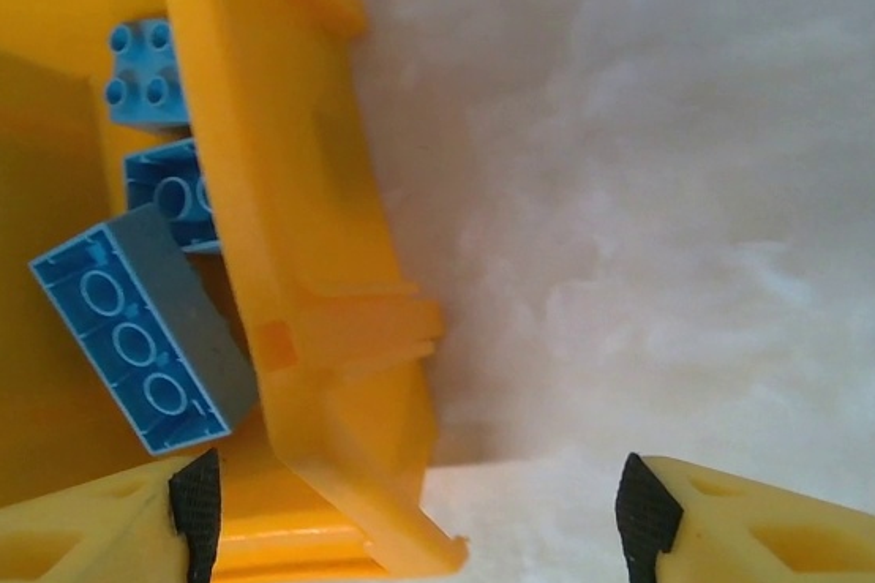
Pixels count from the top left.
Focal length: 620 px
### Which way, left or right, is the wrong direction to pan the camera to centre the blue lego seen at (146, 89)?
right

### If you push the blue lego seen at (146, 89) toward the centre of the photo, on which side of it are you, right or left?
left

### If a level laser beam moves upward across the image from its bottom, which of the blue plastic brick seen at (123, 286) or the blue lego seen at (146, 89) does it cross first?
the blue plastic brick

